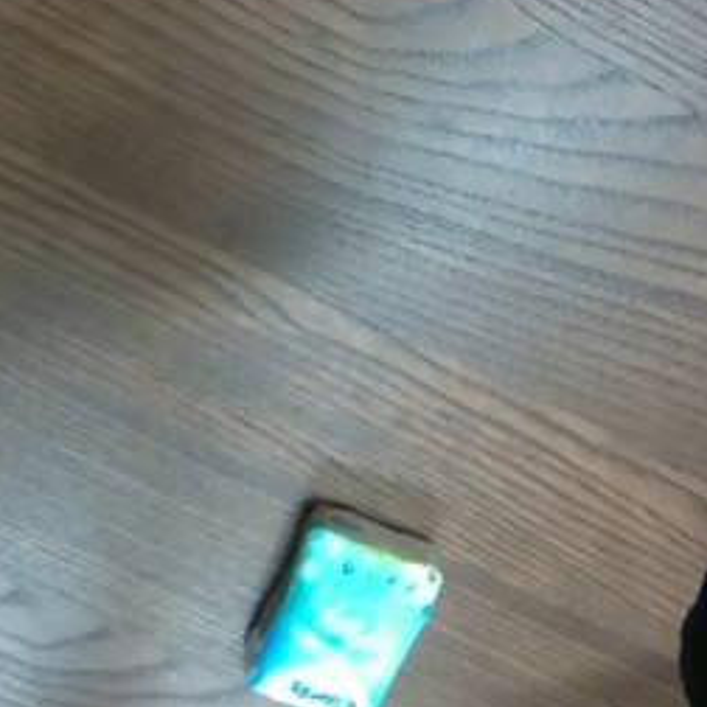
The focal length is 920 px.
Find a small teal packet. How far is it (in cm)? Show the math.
Position in the image: (346, 615)
Edges: (301, 704), (389, 528)
Span in the image = sqrt((389 - 301)^2 + (704 - 528)^2) = 197 px
Physical span: about 7.4 cm
Depth = focal length * physical span / span in the image = 920 * 7.4 / 197 = 34.6 cm
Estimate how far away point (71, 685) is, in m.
0.38
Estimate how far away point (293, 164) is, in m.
0.33
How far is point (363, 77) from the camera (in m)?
0.32
